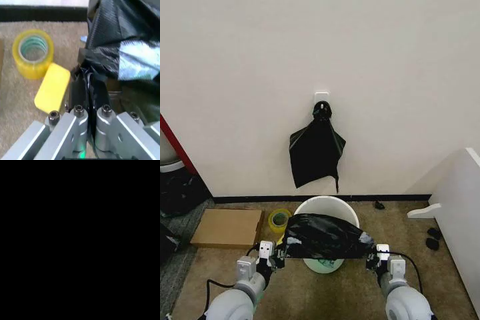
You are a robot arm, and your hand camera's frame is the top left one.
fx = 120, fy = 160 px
nearest to cam (the yellow block at [53, 86]|the spot at [100, 104]): the spot at [100, 104]
the spot at [126, 150] depth: 74 mm
measured depth of the spot at [95, 41]: 124 mm
the spot at [29, 24] range from camera: 453 mm
the spot at [42, 3] / the spot at [29, 24] distance: 78 mm
closer to viewer the spot at [55, 97] vs the spot at [81, 4]: the spot at [55, 97]
